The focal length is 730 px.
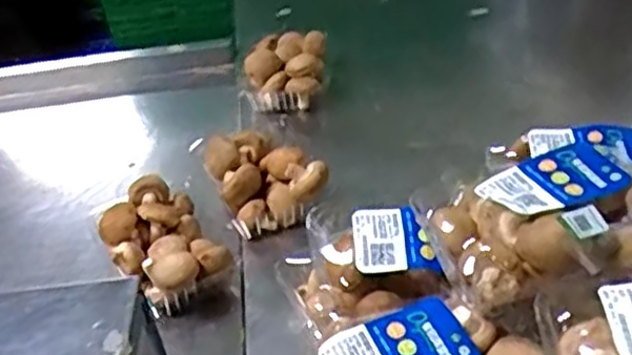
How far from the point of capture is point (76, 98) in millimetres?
1140

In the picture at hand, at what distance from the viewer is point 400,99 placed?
41.98 inches

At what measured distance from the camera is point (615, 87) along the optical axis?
1322mm

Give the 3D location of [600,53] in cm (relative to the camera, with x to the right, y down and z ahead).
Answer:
(51.9, -22.7, 131.8)

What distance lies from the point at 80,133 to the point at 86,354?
0.841 m

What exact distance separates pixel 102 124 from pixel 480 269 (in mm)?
890

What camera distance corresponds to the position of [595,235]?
0.494m

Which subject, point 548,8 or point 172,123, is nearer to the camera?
point 172,123

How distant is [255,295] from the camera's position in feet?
2.394

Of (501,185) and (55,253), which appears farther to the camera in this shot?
(55,253)

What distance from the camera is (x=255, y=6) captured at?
1227 millimetres

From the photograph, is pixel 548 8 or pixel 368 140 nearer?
pixel 368 140

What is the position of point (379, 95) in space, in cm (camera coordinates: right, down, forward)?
(9.2, -12.0, 105.2)

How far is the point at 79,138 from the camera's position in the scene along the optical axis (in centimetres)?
126.1

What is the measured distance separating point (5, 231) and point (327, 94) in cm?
44.6

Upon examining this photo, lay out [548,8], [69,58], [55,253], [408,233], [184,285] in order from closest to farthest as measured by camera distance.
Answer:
[408,233]
[184,285]
[55,253]
[69,58]
[548,8]

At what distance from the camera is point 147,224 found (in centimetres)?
75.8

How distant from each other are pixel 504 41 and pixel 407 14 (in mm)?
202

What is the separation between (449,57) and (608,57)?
285mm

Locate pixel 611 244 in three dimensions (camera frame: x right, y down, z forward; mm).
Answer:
(205, 46, 504)

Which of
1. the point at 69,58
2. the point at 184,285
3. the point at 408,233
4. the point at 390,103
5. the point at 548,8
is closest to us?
the point at 408,233

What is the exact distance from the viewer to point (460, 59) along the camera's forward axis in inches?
53.49

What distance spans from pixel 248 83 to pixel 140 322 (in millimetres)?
524
